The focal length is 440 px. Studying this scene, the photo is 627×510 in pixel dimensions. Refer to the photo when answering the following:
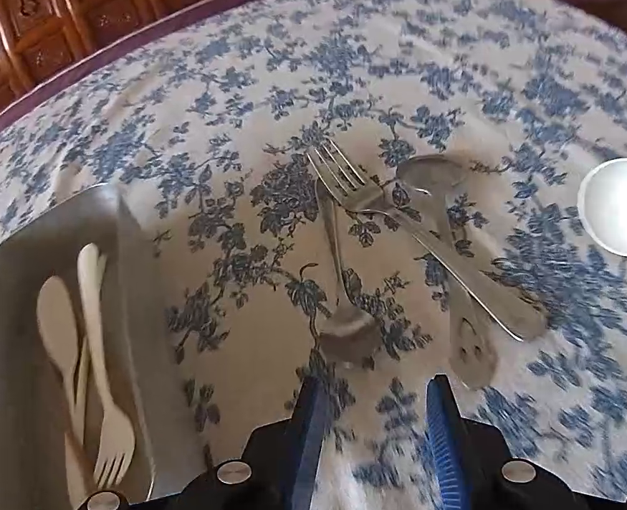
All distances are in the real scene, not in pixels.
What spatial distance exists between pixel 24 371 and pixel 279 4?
1.811ft

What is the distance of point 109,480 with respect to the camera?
0.185 m

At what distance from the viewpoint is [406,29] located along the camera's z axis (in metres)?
0.427

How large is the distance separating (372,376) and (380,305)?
0.130 feet

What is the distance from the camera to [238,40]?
49.2 cm

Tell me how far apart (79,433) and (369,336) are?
0.564ft

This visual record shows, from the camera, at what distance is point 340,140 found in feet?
1.035

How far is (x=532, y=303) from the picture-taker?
0.660 ft

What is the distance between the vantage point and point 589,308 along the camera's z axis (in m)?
0.191

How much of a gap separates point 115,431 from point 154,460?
0.261 feet

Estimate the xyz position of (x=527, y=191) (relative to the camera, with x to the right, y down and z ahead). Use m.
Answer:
(0.131, -0.041, 0.249)

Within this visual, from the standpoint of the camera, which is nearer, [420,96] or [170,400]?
[170,400]

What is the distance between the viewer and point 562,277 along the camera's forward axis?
8.16 inches

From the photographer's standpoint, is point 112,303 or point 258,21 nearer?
point 112,303

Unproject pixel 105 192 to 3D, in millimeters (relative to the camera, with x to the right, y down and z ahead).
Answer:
(-133, -40, 257)

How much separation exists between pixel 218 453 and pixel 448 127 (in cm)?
26.1

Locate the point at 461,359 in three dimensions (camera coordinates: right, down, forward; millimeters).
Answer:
(68, 48, 193)

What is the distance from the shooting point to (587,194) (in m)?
0.198

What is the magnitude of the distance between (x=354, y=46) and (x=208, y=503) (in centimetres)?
43.7

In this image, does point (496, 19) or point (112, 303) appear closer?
point (112, 303)

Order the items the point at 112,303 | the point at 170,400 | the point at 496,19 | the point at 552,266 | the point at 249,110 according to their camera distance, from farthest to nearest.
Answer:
the point at 496,19
the point at 249,110
the point at 112,303
the point at 552,266
the point at 170,400

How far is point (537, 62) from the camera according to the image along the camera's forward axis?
0.347 metres

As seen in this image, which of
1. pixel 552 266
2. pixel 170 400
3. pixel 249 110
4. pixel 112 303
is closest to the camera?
pixel 170 400
